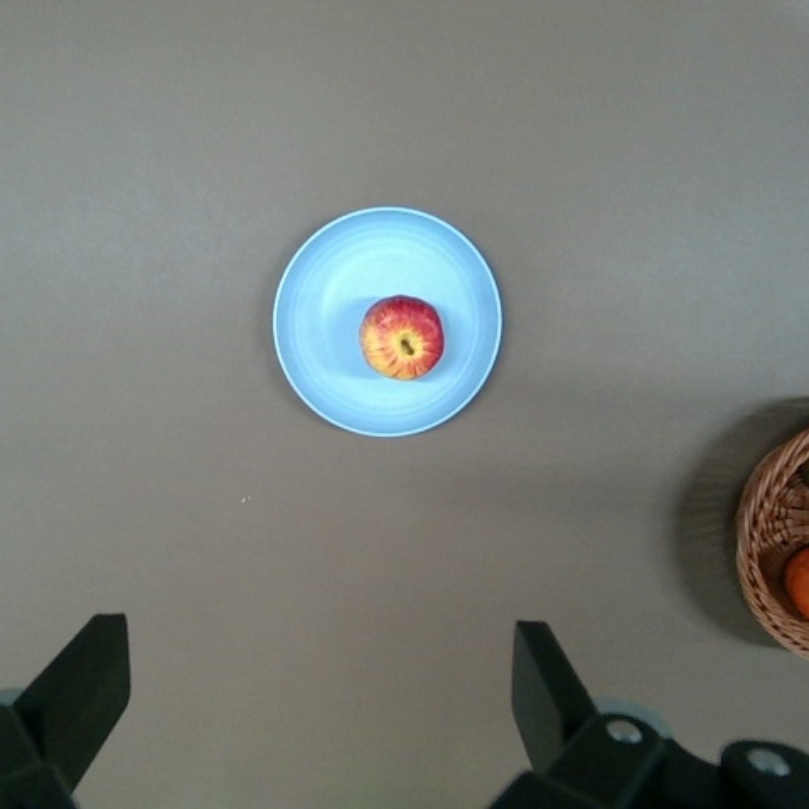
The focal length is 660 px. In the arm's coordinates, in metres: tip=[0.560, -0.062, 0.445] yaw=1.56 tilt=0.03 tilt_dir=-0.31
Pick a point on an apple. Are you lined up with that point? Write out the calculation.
Apple: pixel (400, 336)
Going straight down, the gripper lands at: (355, 426)
Offset right in the picture: about 0.039 m
Offset up in the picture: about 0.079 m
Picture right, in the arm's axes = (cos(yaw), sin(yaw)) = (cos(1.56), sin(1.56)) = (0.011, 1.000)
Picture up, in the arm's axes = (-sin(yaw), cos(yaw)) = (-1.000, 0.011)
Move = offset right * picture right + offset up * picture up = 0.039 * (0.011, 1.000) + 0.079 * (-1.000, 0.011) = (-0.079, 0.040) m
New position = tip + move = (0.560, -0.062) + (-0.079, 0.040) = (0.481, -0.022) m
Length of the move = sqrt((-0.079)^2 + 0.040^2) = 0.089 m
Lined up (within 0.02 m)? 0.089 >= 0.02, so no
